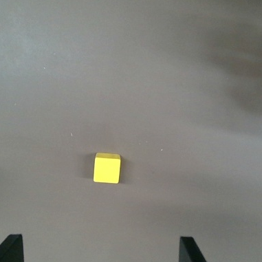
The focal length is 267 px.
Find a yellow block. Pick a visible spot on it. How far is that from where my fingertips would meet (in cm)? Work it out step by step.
Where the fingertips would meet: at (103, 243), depth ≈ 16.4 cm
Yellow block: at (106, 169), depth ≈ 51.9 cm
Forward = object depth - fingertip depth = 51.9 - 16.4 = 35.5 cm
Right of the fingertips ≈ -1.7 cm
Down from the fingertips ≈ -1.4 cm
Straight-line distance = √(forward² + right² + down²) = √(35.5² + (-1.7)² + (-1.4)²) = 35.6 cm
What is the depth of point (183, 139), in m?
0.556
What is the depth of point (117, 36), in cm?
52.0
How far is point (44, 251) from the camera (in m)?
0.599
